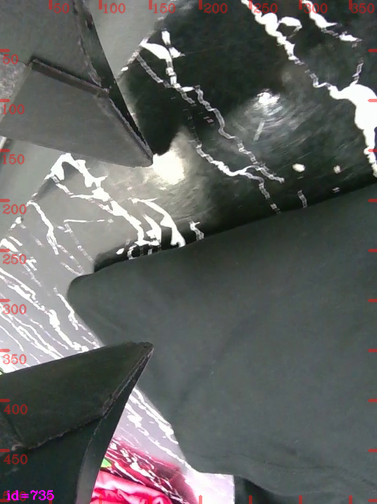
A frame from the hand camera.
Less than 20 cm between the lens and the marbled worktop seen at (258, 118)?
Yes.
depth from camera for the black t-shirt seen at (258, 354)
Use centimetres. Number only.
21.2
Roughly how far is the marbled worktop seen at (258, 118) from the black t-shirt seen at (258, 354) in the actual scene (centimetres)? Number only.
15.3
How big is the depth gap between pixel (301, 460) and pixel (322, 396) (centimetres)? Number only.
6.0
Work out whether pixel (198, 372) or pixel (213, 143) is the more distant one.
pixel (198, 372)
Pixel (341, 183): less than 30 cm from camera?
Yes.
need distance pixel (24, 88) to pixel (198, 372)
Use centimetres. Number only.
22.8
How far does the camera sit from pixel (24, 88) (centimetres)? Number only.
8.1
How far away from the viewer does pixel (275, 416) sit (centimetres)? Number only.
24.8
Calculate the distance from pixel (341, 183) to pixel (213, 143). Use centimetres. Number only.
5.9
